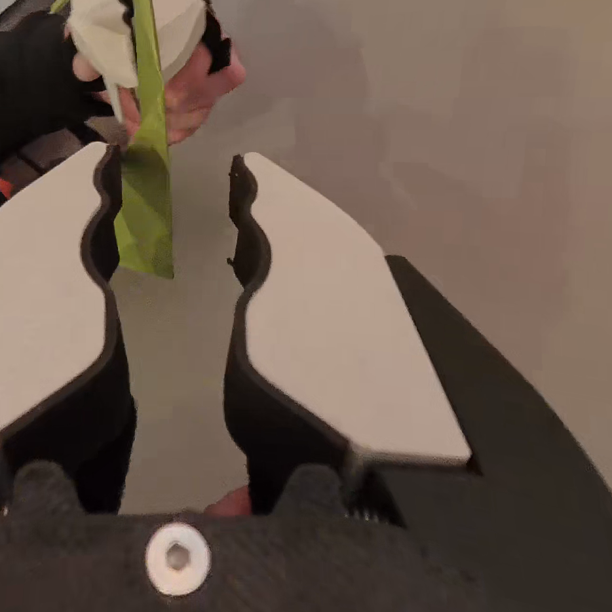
- Estimate depth: point (479, 347). Answer in a sentence.
- From the lens, point (479, 347) is about 3.4 inches away.
- Estimate depth: point (526, 454). Answer in a sentence.
- From the lens, point (526, 454) is about 3.0 inches away.
- Estimate depth: point (570, 165). Answer in a sentence.
- From the lens, point (570, 165) is about 10.3 inches away.
- Estimate depth: point (146, 141). Answer in a sentence.
- From the lens, point (146, 141) is about 5.3 inches away.
- Estimate depth: point (173, 42). Answer in a sentence.
- From the lens, point (173, 42) is about 7.4 inches away.
- Estimate depth: point (521, 474). Answer in a sentence.
- From the lens, point (521, 474) is about 2.9 inches away.
- What distance is there between point (479, 347) and point (94, 310)? Answer in a sentence.
- Point (479, 347) and point (94, 310) sit about 2.2 inches from each other.
